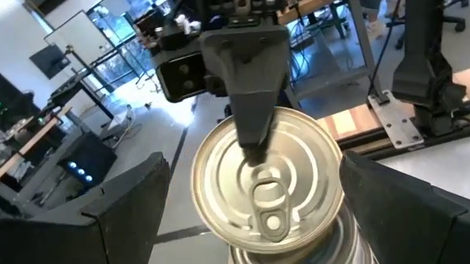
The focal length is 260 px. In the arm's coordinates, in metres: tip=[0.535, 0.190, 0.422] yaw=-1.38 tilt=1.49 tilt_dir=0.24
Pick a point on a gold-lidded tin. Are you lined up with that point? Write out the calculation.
Gold-lidded tin: at (264, 187)
Where the gripper would land if lowered straight down: (297, 227)
Error right in the picture ≈ -0.007 m
Error up in the picture ≈ 0.019 m
Picture right, in the arm's axes = (cos(yaw), sin(yaw)) = (cos(-1.38), sin(-1.38)) = (0.190, -0.982)
Picture up, in the arm's axes = (-sin(yaw), cos(yaw)) = (0.982, 0.190)
Move = error right × picture right + error up × picture up = -0.007 × (0.190, -0.982) + 0.019 × (0.982, 0.190) = (0.017, 0.010) m
Goal = tip + move = (0.535, 0.190) + (0.017, 0.010) = (0.552, 0.200) m
Distance to move = √(0.017² + 0.010²) = 0.01972 m
Lined up (within 0.02 m)? 0.01972 < 0.02, so yes
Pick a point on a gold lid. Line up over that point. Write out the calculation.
Gold lid: at (228, 185)
Where the gripper would land if lowered straight down: (297, 227)
Error right in the picture ≈ -0.024 m
Error up in the picture ≈ 0.023 m
Picture right, in the arm's axes = (cos(yaw), sin(yaw)) = (cos(-1.38), sin(-1.38)) = (0.190, -0.982)
Picture up, in the arm's axes = (-sin(yaw), cos(yaw)) = (0.982, 0.190)
Move = error right × picture right + error up × picture up = -0.024 × (0.190, -0.982) + 0.023 × (0.982, 0.190) = (0.018, 0.028) m
Goal = tip + move = (0.535, 0.190) + (0.018, 0.028) = (0.553, 0.218) m
Distance to move = √(0.018² + 0.028²) = 0.033 m
Lined up before moving (within 0.02 m)? 0.033 ≥ 0.02, so no
